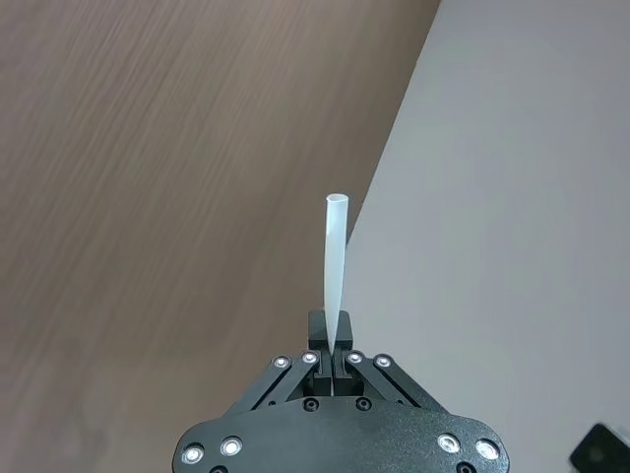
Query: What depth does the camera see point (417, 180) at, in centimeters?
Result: 75.5 cm
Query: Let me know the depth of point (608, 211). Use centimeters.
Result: 61.0 cm
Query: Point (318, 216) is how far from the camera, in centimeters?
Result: 62.2 cm
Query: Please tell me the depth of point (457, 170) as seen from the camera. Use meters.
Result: 0.726 m
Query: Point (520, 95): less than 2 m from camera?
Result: yes
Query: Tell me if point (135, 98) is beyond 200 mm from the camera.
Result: yes
